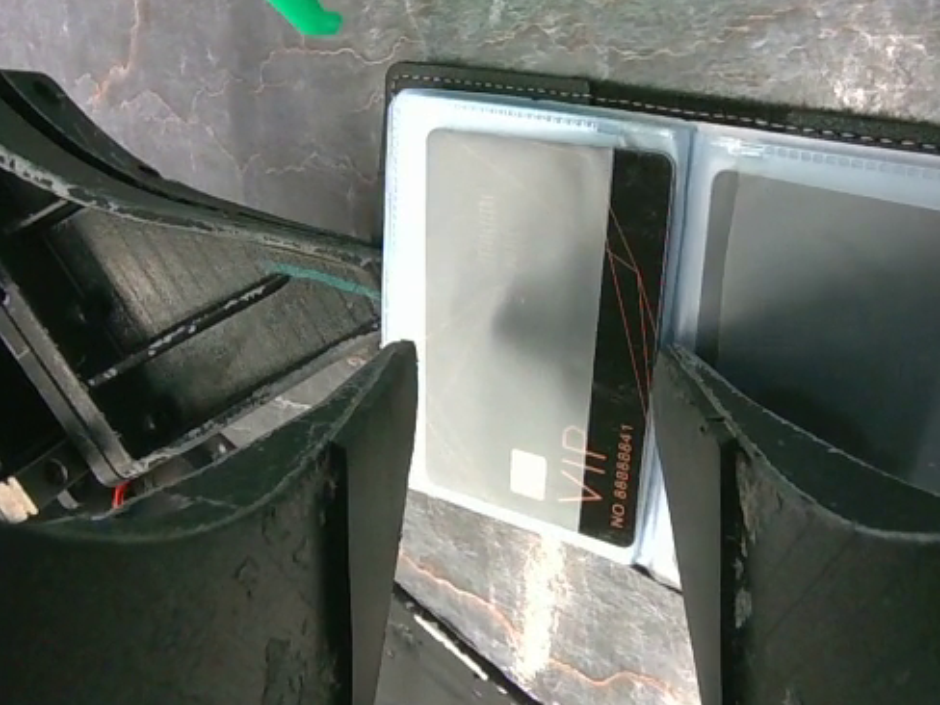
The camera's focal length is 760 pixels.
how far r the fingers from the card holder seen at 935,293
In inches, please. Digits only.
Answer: 2.9
